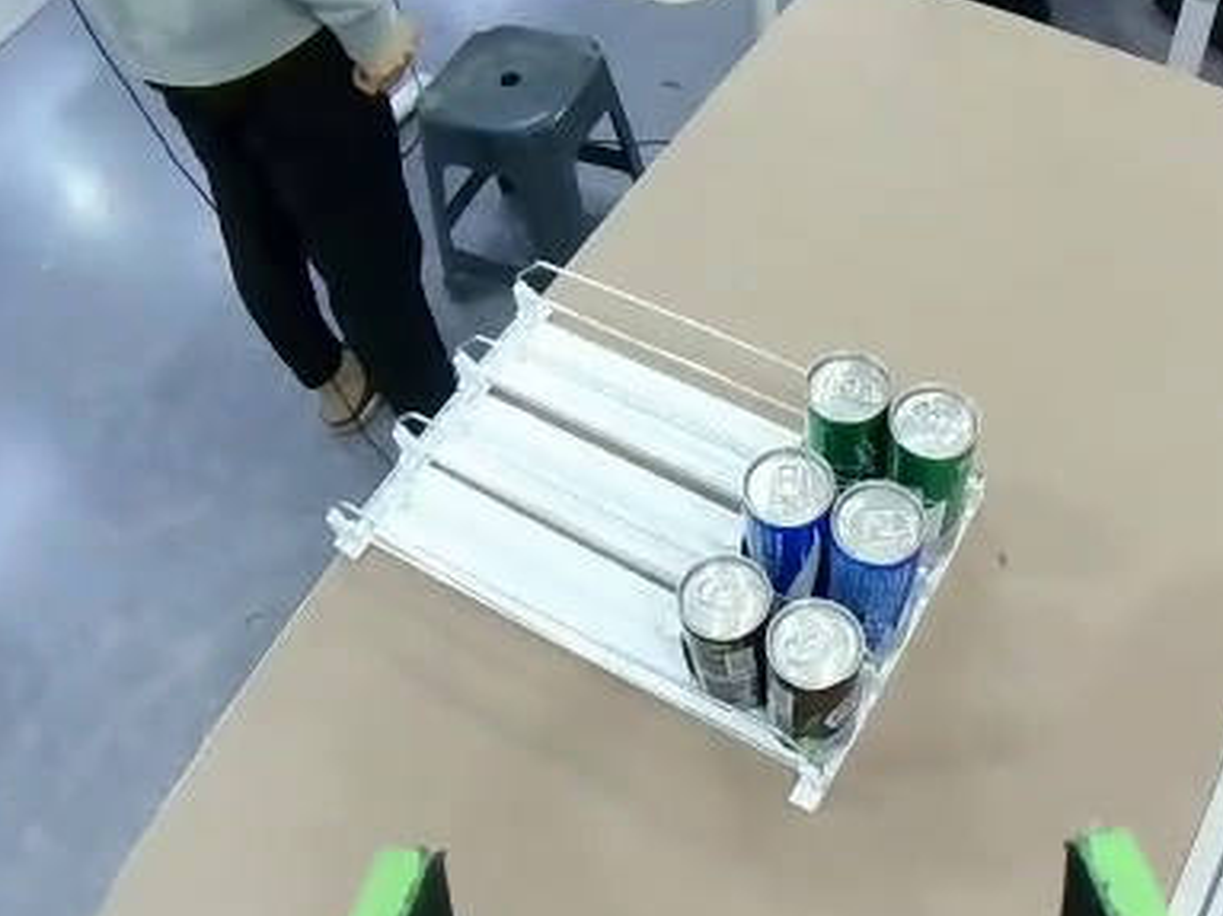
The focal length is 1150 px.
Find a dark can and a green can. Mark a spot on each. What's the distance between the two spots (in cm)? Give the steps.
Dark can: pixel (815, 639), depth ~ 60.0 cm
Green can: pixel (930, 416), depth ~ 64.7 cm
Offset across the image ~ 13.9 cm
Depth offset = 64.7 - 60.0 = 4.7 cm
Straight-line distance = sqrt(offset across the image**2 + depth offset**2) = sqrt(13.9**2 + 4.7**2) = 14.7 cm
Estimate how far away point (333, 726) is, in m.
0.713
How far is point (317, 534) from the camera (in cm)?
182.9
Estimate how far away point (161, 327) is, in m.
2.061
